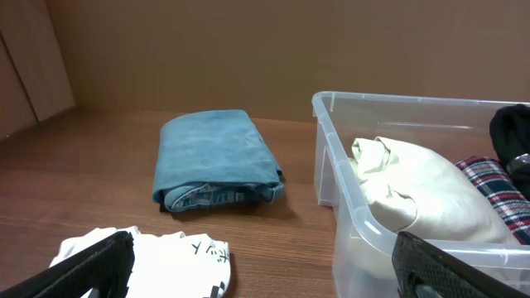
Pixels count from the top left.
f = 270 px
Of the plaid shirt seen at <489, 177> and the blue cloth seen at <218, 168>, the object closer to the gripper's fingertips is the blue cloth.
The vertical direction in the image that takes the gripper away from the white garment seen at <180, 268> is up.
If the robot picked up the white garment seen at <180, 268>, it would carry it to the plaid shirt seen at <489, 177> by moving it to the right in the frame.
